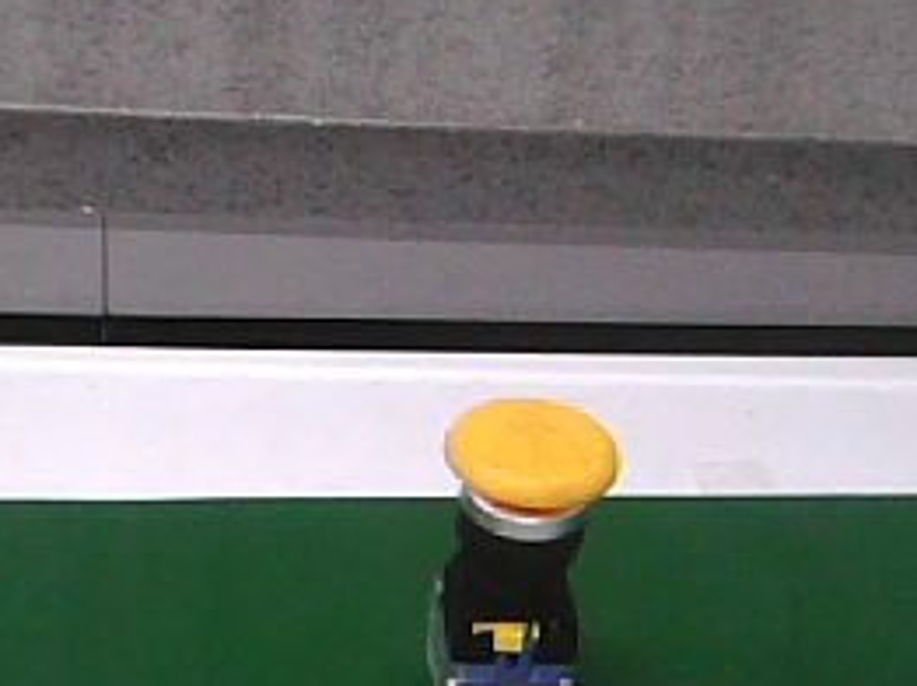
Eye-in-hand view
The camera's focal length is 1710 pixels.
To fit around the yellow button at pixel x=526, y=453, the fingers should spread 3.6cm.
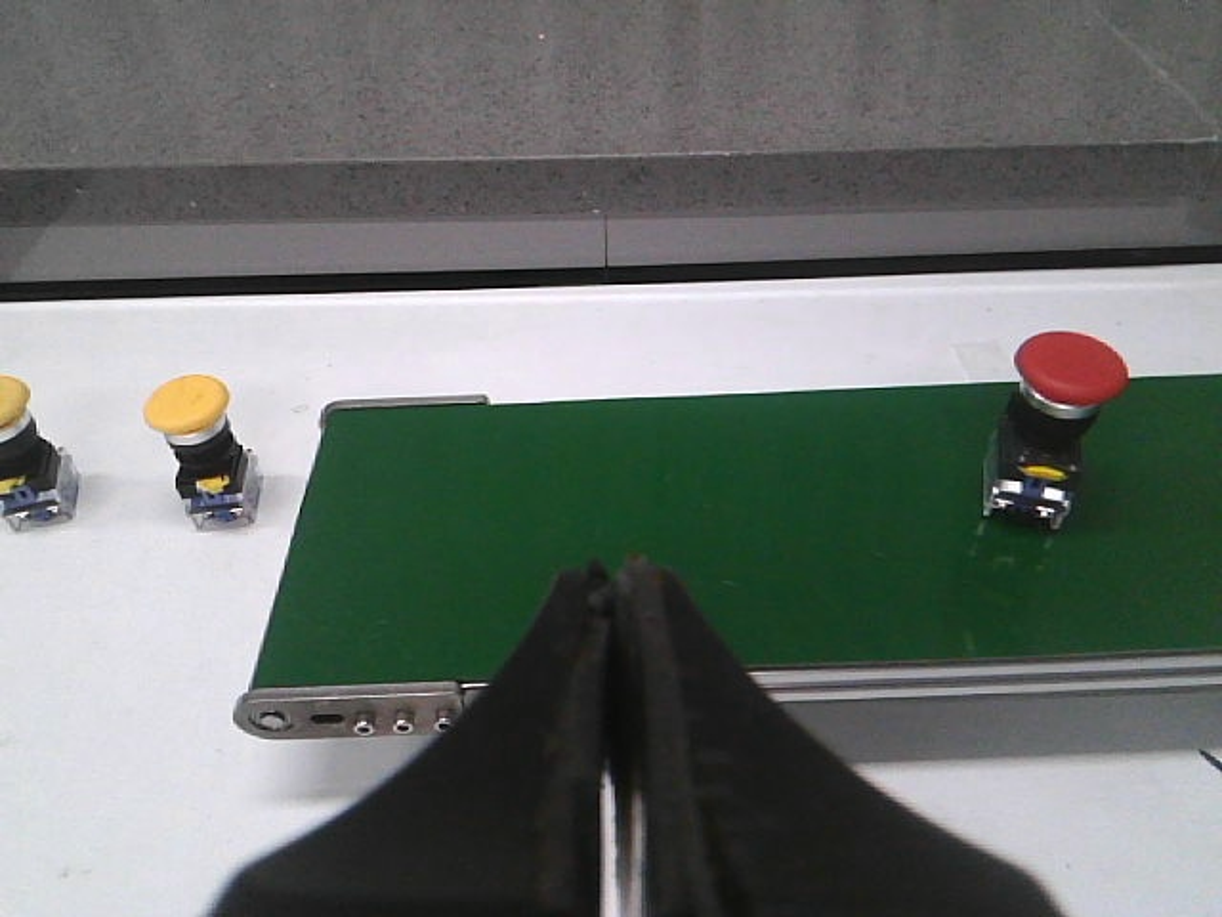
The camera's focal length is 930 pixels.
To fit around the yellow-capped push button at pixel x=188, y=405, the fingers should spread 3.7cm.
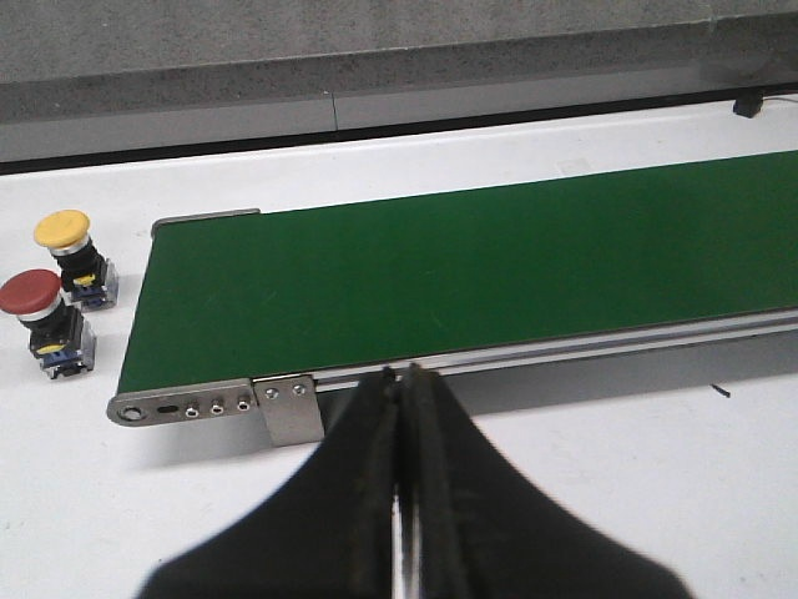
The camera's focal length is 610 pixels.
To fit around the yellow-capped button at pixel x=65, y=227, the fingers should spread 3.6cm.
